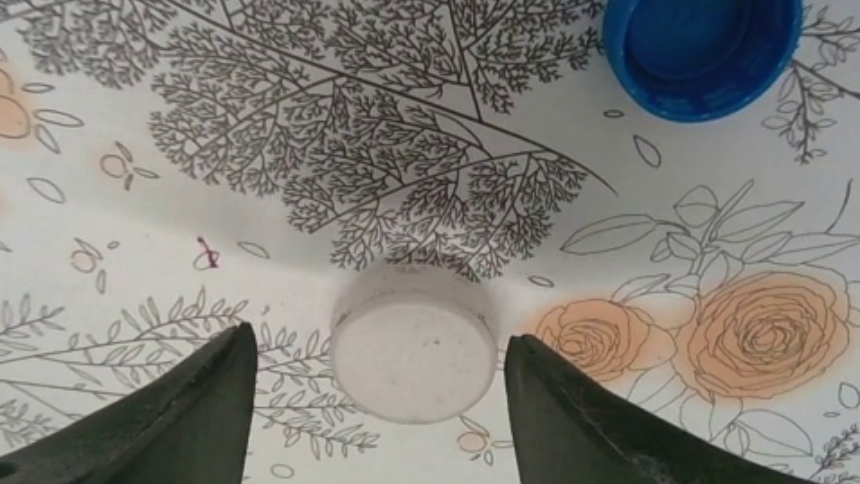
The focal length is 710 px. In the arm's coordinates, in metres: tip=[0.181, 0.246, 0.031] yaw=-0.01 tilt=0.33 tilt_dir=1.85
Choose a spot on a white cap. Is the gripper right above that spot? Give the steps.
White cap: at (414, 346)
Spot straight below the gripper: (386, 310)
Offset right in the picture ≈ 0.006 m
Offset up in the picture ≈ -0.009 m
Picture right, in the arm's axes = (cos(yaw), sin(yaw)) = (cos(-0.01), sin(-0.01)) = (1.000, -0.010)
Picture up, in the arm's axes = (-sin(yaw), cos(yaw)) = (0.010, 1.000)
Move = offset right × picture right + offset up × picture up = 0.006 × (1.000, -0.010) + (-0.009) × (0.010, 1.000) = (0.006, -0.009) m
New position = tip + move = (0.181, 0.246) + (0.006, -0.009) = (0.187, 0.237) m
Distance to move = √(0.006² + (-0.009)²) = 0.011 m
Lined up (within 0.02 m)? 0.011 < 0.02, so yes
